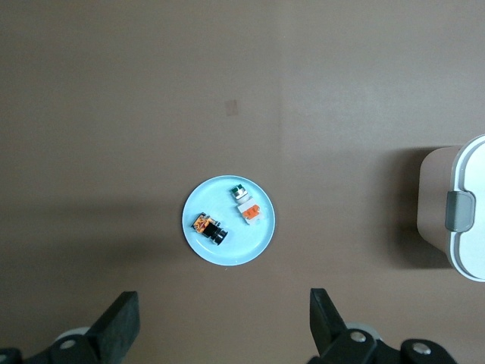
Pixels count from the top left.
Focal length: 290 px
How wide should I open the fingers to get around the light blue plate? Measure in cm. Approx. 18.7 centimeters
From the white lidded box at x=470, y=189, how far is the light blue plate at x=237, y=244? Measure in cm. Approx. 41.0 centimeters
How far away does the orange switch sit from the point where this was shot? Measure in cm. Approx. 57.6 centimeters
Judging from the image, how far is the orange switch at x=207, y=227 from the white-and-grey component at x=245, y=207? Measure in cm. Approx. 8.6 centimeters
